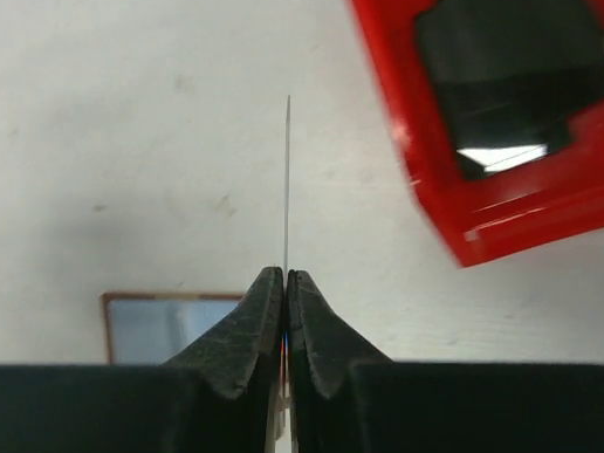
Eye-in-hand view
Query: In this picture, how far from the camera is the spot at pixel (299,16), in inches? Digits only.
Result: 13.2
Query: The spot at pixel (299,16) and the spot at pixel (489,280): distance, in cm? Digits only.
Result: 20.7
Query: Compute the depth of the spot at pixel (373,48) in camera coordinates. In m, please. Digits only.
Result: 0.233
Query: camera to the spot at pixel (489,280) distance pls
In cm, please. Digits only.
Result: 29.8
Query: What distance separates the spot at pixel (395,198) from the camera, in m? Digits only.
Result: 0.318
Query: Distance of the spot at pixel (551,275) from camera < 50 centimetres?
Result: Yep
